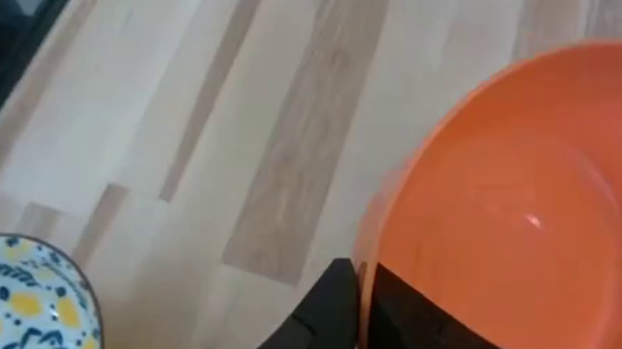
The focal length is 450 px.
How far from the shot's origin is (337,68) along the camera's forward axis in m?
0.30

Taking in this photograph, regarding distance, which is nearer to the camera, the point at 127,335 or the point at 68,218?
the point at 127,335

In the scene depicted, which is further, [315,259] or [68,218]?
[68,218]

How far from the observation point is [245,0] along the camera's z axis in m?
0.33

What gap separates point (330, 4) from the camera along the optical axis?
0.33 m

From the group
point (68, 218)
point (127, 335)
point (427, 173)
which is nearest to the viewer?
point (427, 173)

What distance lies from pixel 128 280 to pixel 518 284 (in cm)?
20.9

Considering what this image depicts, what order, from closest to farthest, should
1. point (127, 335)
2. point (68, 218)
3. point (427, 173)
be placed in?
point (427, 173) → point (127, 335) → point (68, 218)

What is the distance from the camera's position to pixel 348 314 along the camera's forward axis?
0.07m

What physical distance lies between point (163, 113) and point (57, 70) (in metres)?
0.09

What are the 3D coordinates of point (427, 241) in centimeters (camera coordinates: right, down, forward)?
(3.4, 1.9, 12.8)

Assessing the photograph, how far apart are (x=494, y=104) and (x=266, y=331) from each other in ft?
0.57

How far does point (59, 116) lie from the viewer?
304mm

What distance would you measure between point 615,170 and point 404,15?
0.21 m

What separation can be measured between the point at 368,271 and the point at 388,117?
20.9 cm

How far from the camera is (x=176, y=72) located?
311mm

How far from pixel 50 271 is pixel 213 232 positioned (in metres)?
0.08

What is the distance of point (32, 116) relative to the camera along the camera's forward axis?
0.30 metres

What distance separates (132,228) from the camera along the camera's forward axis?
10.57 inches

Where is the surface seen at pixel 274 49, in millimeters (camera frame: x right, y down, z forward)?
(-24, -85, 313)

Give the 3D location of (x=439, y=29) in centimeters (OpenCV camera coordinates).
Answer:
(8.7, -9.8, 31.1)

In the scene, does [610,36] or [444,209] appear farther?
[610,36]

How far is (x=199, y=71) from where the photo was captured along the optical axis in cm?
31.0
